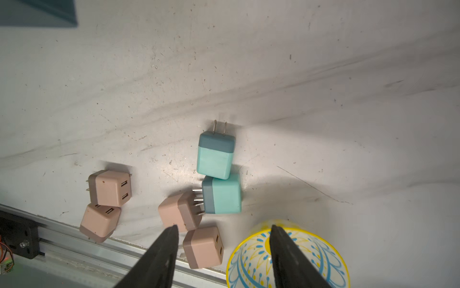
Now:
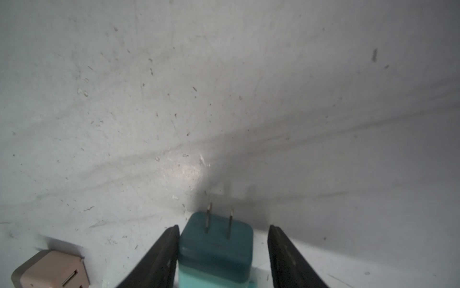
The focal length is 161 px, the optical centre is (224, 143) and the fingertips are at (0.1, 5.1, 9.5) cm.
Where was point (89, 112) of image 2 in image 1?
[156, 77]
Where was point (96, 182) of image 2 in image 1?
[152, 119]
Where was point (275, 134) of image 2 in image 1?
[252, 90]
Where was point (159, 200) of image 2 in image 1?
[189, 128]
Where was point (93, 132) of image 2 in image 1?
[156, 88]
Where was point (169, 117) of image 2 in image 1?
[201, 81]
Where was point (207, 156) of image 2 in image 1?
[218, 101]
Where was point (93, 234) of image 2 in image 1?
[142, 155]
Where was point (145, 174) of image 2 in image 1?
[183, 113]
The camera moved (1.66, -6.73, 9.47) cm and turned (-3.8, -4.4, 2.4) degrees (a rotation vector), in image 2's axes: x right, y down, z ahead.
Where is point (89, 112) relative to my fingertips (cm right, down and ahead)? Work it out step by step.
Same point in image 1: (156, 77)
Lens distortion: small
Without the rotation = (156, 77) rotated by (3.8, 4.4, -2.4) degrees = (166, 69)
Shift in x = 166 - 89 = 77 px
Pixels from centre = 166 - 224 = -58 px
Depth = (focal length × move right - pixels from centre × move ahead) / shift = (161 × 1.66 - (-58) × 9.47) / 77 = (267.26 - (-549.26)) / 77 = 816.52 / 77 = 10.6 cm
Right of the camera = (x - centre x) × depth / focal length = (89 - 224) × 10.6 / 161 = -8.9 cm
Down from the camera = (y - centre y) × depth / focal length = (112 - 143) × 10.6 / 161 = -2.0 cm
Offset = (right, down, depth) - fingertips = (-8.9, -2.0, 10.6) - (0.1, 5.1, 9.5) = (-9.0, -7.1, 1.1) cm
Would closing now pinch that exact spot? no
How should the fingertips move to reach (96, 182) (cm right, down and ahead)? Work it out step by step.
Same point in image 1: (152, 119)
Lens distortion: small
Without the rotation = (152, 119) rotated by (3.8, 4.4, -2.4) degrees = (165, 112)
Shift in y = 112 - 182 = -70 px
Pixels from centre = 112 - 143 = -31 px
Depth = (focal length × move down - pixels from centre × move ahead) / shift = (161 × (-6.73) - (-31) × 9.47) / (-70) = (-1083.53 - (-293.57)) / (-70) = -789.96 / (-70) = 11.3 cm
Right of the camera ≈ -9.0 cm
Down from the camera ≈ 2.5 cm
Offset = (right, down, depth) - fingertips = (-9.0, 2.5, 11.3) - (0.1, 5.1, 9.5) = (-9.1, -2.6, 1.8) cm
Would closing now pinch that exact spot? no
